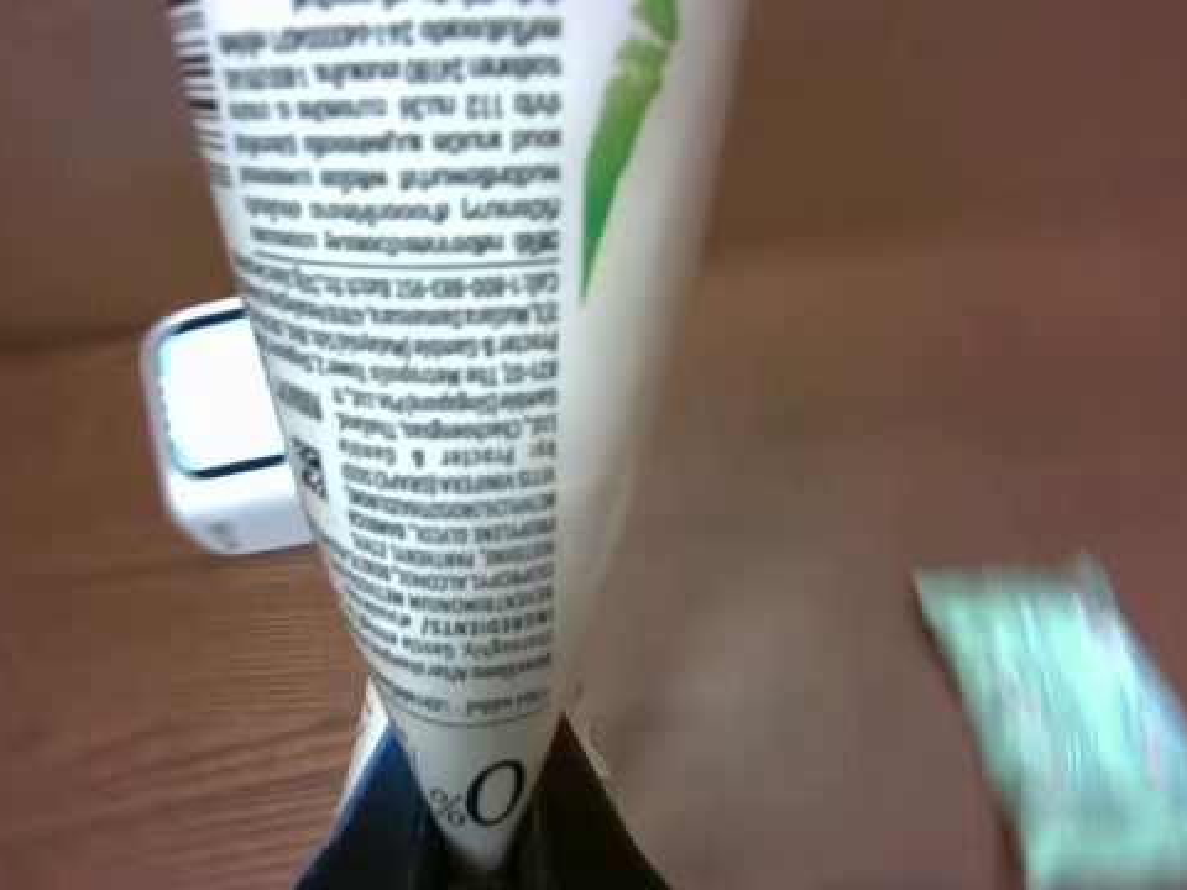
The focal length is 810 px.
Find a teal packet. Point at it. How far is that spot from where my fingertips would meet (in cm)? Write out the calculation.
Where the fingertips would meet: pixel (478, 736), depth ≈ 9.5 cm
Teal packet: pixel (1111, 804), depth ≈ 33.8 cm
Ahead = object depth − fingertip depth = 33.8 − 9.5 = 24.3 cm
Right of the fingertips ≈ 26.9 cm
Down from the fingertips ≈ 12.0 cm
Straight-line distance = √(ahead² + right² + down²) = √(24.3² + 26.9² + 12.0²) = 38.2 cm
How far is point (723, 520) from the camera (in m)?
0.419
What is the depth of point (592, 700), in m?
0.396
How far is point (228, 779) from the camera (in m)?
0.413
